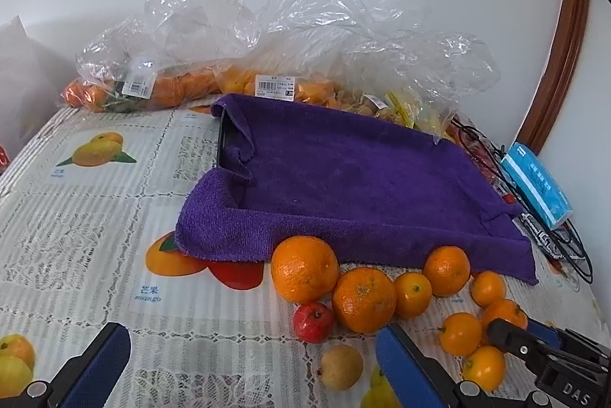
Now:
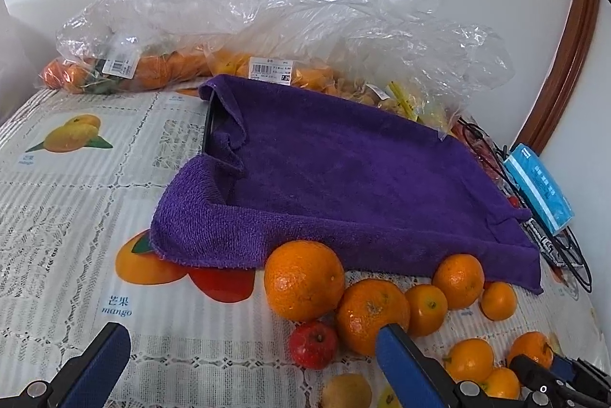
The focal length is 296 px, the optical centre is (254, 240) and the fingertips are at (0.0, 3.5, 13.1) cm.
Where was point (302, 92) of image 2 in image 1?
[304, 107]
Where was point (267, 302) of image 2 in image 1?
[274, 287]
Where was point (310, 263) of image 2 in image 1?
[307, 253]
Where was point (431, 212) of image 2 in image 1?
[427, 211]
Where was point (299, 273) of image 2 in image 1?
[298, 261]
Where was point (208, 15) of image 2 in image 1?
[216, 41]
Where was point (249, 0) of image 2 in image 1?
[251, 24]
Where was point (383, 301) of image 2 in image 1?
[370, 284]
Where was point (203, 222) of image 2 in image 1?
[219, 222]
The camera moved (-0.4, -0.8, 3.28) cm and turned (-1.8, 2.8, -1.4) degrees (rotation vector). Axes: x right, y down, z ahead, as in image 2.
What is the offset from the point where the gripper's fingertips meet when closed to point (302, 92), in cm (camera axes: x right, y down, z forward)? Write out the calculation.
In image 1: (304, 107)
Lens distortion: too large to triangulate
Depth ≈ 28.8 cm
Right of the camera ≈ 5.2 cm
Down from the camera ≈ -15.9 cm
Offset = (right, down, depth) - fingertips = (5.2, -15.9, 28.8) - (0.0, 3.5, 13.1) = (5.2, -19.4, 15.7) cm
Between the fingers? no
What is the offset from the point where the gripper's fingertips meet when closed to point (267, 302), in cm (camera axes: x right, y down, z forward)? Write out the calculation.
In image 1: (274, 287)
Lens distortion: small
Corrected for the turn = (274, 287) rotated by (1.8, -2.8, 1.4) degrees = (258, 278)
Disparity in y = 278 - 302 = -24 px
Pixels from centre = 278 - 240 = 38 px
Depth = (focal length * move down - pixels from centre * move ahead) / disparity = (296 * (-0.8) - 38 * 3.28) / (-24) = (-236.8 - 124.64) / (-24) = -361.44 / (-24) = 15.1 cm
Right of the camera = (x - centre x) * depth / focal length = (267 - 254) * 15.1 / 296 = 0.7 cm
Down from the camera = (y - centre y) * depth / focal length = (302 - 240) * 15.1 / 296 = 3.2 cm
Offset = (right, down, depth) - fingertips = (0.7, 3.2, 15.1) - (0.0, 3.5, 13.1) = (0.7, -0.3, 2.0) cm
Between the fingers? no
